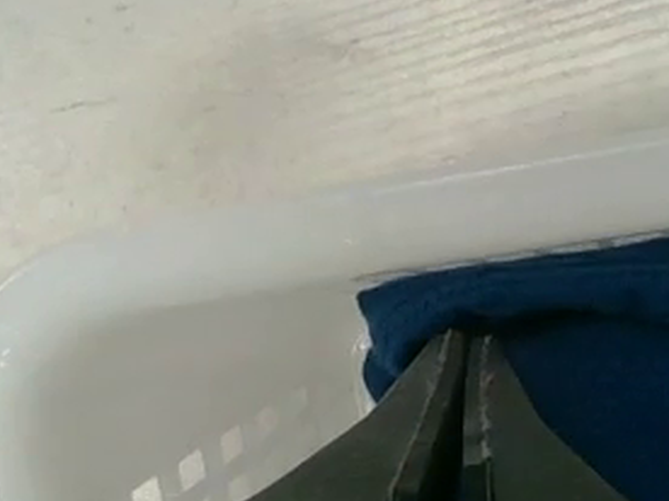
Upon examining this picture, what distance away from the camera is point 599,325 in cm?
16.5

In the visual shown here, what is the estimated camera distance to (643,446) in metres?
0.158

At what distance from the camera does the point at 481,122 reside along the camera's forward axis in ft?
0.772

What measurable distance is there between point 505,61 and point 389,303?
0.300 ft

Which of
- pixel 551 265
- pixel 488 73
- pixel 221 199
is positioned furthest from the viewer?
pixel 221 199

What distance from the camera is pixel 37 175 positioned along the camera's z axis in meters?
0.271

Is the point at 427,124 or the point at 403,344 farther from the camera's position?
the point at 427,124

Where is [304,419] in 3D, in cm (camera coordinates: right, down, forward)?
(-0.7, 4.3, 24.5)

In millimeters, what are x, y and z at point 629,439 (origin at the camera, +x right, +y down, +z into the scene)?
(51, 33, 159)

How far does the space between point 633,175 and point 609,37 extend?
99 millimetres

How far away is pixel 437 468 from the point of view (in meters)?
0.094

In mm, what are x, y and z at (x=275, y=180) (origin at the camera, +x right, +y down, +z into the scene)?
(-14, -18, 253)

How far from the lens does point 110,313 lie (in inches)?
6.42

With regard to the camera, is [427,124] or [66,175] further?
[66,175]

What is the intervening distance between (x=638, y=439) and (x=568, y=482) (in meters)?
0.077

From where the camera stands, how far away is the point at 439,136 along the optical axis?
23.9 cm

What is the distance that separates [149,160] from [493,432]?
0.177 m

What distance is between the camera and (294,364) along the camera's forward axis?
0.235m

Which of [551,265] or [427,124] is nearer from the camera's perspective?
[551,265]

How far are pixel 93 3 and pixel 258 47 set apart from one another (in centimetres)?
4.5

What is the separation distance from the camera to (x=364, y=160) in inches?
9.66

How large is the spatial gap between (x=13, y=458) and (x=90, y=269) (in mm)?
34

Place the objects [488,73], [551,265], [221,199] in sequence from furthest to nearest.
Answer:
1. [221,199]
2. [488,73]
3. [551,265]
